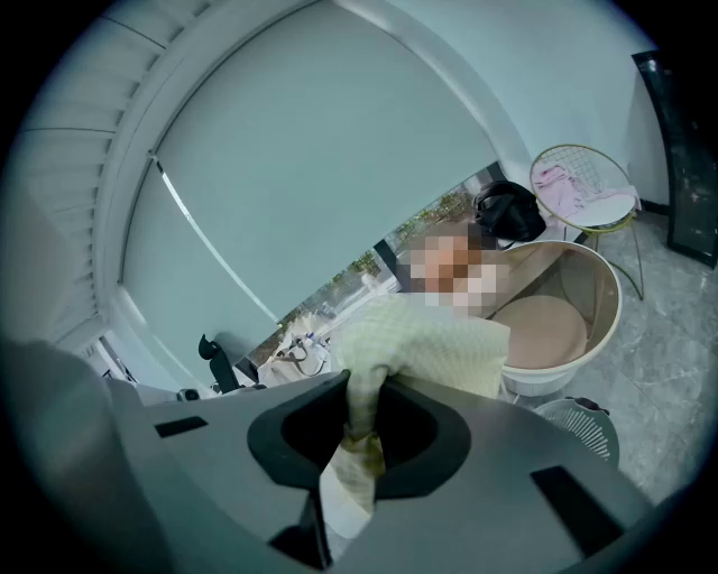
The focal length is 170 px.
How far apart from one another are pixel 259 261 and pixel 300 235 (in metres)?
0.315

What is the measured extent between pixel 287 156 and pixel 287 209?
0.290 metres

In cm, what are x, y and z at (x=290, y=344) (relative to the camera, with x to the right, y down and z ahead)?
(-52.1, 40.5, 114.9)

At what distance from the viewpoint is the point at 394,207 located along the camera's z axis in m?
0.821

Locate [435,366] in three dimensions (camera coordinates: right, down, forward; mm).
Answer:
(48, 49, 98)

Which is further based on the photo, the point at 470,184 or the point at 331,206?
the point at 470,184

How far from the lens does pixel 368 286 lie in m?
1.436

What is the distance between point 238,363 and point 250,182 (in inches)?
63.52

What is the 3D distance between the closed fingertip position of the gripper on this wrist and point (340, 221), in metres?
0.858

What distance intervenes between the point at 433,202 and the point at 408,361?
94.2cm

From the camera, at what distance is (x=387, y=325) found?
0.100 metres

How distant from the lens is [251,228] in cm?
86.1

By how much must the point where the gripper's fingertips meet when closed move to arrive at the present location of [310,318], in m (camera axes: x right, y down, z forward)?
(-0.451, 0.212, 1.358)

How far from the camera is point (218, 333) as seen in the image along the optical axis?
1.151 meters

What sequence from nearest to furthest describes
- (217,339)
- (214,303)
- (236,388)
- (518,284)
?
(518,284) → (236,388) → (214,303) → (217,339)

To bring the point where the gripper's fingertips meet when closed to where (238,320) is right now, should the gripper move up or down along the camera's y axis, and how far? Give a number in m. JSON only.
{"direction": "down", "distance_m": 0.177}

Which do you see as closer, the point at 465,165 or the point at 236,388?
the point at 465,165

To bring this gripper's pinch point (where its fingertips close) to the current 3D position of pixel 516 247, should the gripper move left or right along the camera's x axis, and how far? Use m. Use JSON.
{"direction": "right", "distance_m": 0.748}

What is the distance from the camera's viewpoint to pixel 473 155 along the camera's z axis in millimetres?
688

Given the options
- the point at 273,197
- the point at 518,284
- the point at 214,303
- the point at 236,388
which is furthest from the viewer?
the point at 214,303

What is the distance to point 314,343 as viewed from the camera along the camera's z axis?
1046 mm

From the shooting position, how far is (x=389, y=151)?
2.340 feet

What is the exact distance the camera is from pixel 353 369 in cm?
9.5

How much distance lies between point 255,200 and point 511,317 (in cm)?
147.0

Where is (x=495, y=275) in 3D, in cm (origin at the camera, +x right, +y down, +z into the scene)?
(66.5, -7.1, 71.0)

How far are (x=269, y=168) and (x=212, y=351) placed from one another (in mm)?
1377
